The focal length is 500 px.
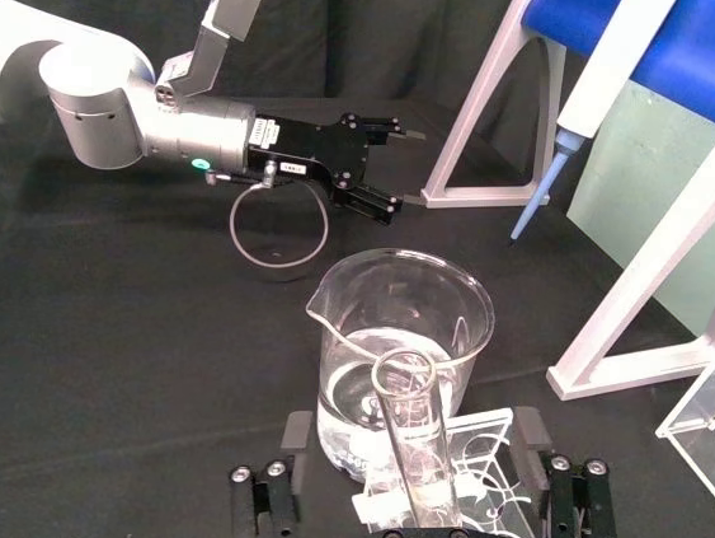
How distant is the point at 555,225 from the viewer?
0.591 metres

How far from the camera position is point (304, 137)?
419 mm

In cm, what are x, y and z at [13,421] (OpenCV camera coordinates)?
(-21.9, 9.7, 32.3)

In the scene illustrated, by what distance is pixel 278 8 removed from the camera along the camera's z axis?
0.727 metres

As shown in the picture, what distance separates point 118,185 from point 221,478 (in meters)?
0.377

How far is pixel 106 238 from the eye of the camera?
1.567ft

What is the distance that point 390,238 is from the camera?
53.0cm

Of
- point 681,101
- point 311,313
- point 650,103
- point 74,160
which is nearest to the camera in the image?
point 311,313

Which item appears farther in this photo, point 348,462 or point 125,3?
point 125,3

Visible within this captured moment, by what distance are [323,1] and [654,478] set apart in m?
0.717

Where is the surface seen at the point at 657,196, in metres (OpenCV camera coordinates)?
(0.488, -0.118, 0.792)

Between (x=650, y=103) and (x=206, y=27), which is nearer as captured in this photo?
(x=206, y=27)

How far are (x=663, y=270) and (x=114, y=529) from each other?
14.21 inches

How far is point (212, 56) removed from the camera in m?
0.337

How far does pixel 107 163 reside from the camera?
1.362 feet

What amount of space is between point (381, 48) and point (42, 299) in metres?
0.625

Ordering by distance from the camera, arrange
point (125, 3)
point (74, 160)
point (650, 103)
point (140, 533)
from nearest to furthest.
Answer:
point (140, 533) < point (74, 160) < point (125, 3) < point (650, 103)

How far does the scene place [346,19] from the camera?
768 millimetres

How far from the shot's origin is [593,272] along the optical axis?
1.725ft

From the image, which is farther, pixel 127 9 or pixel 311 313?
pixel 127 9

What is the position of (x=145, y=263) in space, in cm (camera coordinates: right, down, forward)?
(-19.1, -0.5, 45.6)

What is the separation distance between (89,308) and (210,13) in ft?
0.808

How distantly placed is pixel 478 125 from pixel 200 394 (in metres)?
0.724
